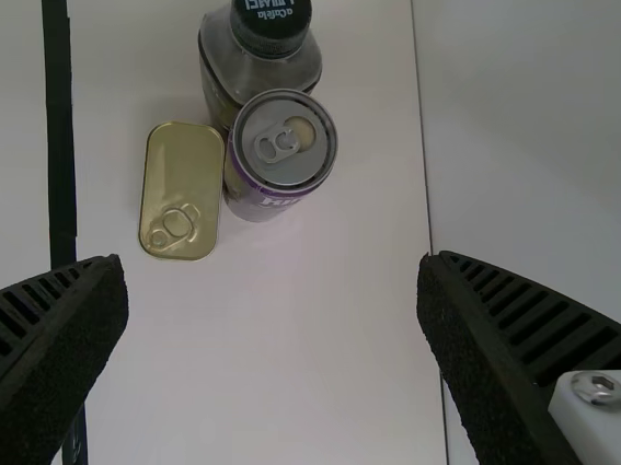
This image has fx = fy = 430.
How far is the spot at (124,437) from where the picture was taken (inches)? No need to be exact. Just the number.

13

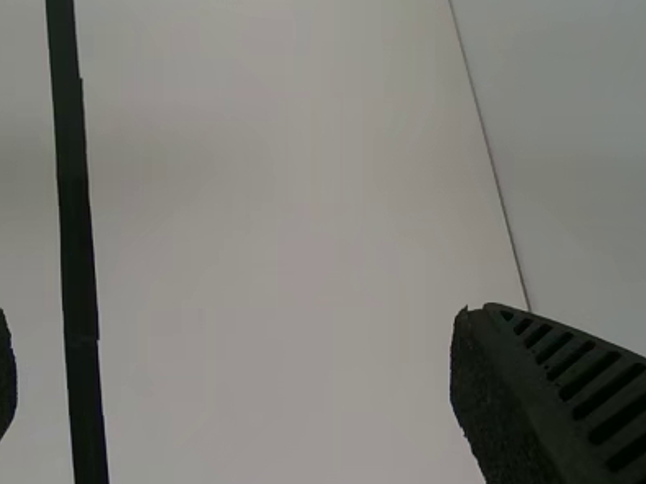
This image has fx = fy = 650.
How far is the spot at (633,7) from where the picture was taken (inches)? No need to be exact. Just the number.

16

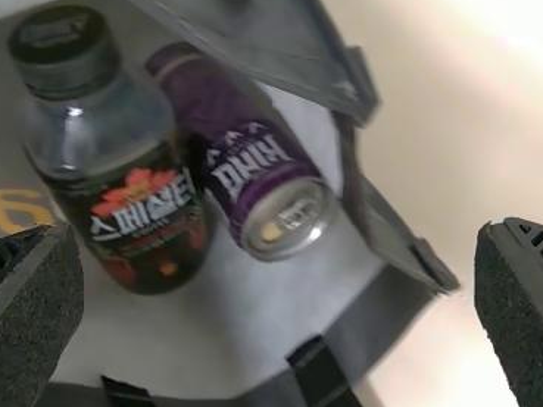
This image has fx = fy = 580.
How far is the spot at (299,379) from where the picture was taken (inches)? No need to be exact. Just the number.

12

